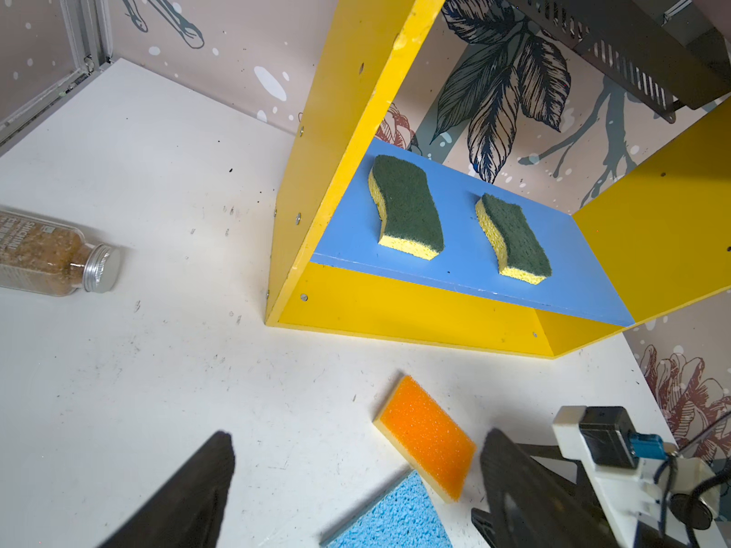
Query: With x right, y up, z backward as the camera axes, give the position of the dark green wavy-edged sponge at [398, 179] relative to the gripper's fingertips in centimeters.
Result: (4.7, 13.9, -23.8)
Query: To reach the bottle, what x, y, z offset in centimeters should be added to the fingertip position? Axes are the camera's: x right, y up, z backward.
Result: (-26.9, 5.7, -16.1)
